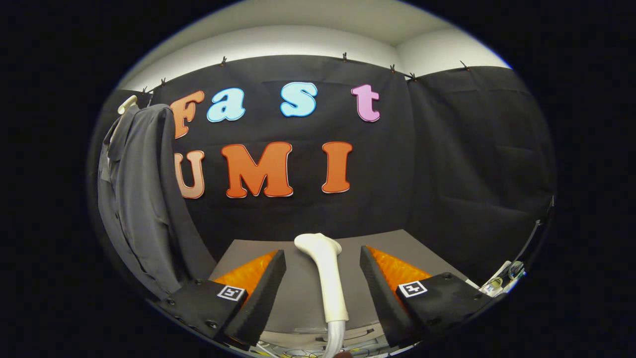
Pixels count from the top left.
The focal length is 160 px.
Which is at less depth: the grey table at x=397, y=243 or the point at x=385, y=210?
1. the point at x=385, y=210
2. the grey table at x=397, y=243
2
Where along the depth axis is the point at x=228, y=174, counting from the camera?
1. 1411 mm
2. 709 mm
2
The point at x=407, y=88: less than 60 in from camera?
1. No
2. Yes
2
